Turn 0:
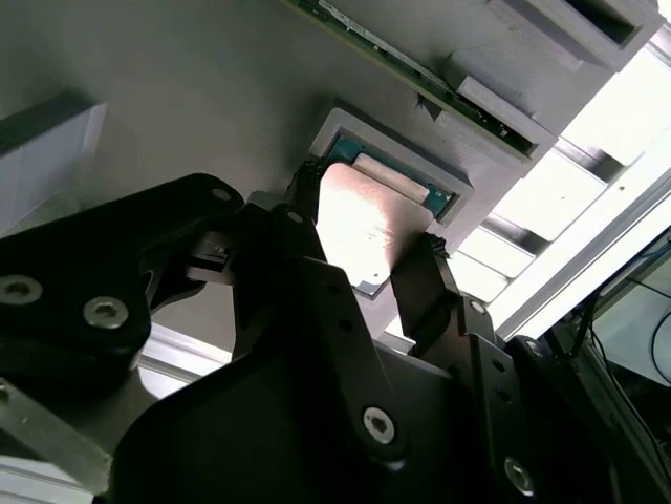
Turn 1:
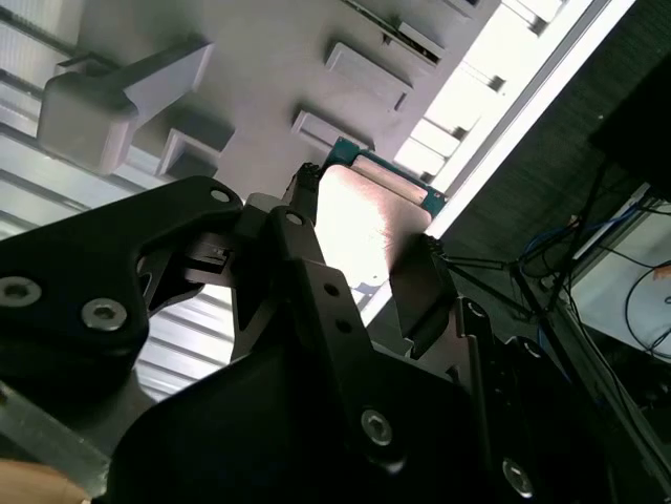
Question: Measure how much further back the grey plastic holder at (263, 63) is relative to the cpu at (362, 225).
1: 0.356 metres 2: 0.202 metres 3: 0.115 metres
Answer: 3

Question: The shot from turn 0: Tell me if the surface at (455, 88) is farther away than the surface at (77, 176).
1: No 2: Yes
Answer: 1

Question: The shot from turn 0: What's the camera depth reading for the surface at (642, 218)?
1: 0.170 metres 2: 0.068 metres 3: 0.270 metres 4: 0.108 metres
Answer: 1

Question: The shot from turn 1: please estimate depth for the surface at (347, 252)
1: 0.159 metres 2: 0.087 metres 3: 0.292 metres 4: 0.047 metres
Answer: 1

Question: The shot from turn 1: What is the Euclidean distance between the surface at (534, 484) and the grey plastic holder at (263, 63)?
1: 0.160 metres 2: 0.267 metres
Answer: 2

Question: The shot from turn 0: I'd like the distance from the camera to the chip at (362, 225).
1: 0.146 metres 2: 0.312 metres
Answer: 1

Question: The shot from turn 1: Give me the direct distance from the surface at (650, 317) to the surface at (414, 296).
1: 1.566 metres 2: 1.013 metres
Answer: 1

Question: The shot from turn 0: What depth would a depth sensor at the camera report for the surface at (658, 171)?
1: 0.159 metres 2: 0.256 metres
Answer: 1

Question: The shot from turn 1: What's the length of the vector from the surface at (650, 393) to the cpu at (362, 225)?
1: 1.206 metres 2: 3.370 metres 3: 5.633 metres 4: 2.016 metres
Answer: 4

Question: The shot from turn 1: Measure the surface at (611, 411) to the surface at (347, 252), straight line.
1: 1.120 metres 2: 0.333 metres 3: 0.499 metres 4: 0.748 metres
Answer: 1

